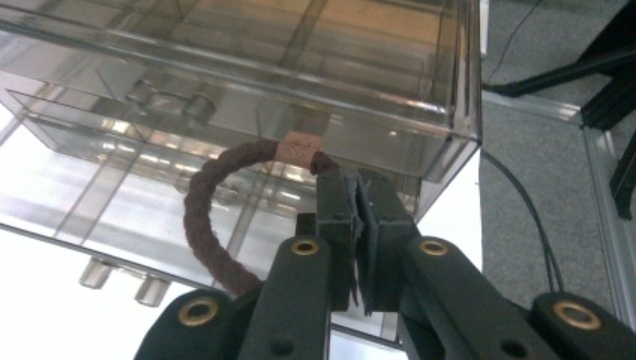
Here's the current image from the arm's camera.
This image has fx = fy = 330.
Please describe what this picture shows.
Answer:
A black robotic gripper is positioned beside a brown rope with a tan band near its end, in front of a transparent plastic container unit with metallic handles, with a grey floor and black cables to the right.
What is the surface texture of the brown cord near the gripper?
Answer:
The cord has a fuzzy, twisted, rope-like texture.
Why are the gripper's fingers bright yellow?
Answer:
They are not yellow; they are black.
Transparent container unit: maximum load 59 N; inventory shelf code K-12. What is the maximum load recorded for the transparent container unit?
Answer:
59 N
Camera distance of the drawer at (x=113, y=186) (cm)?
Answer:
20.6 cm
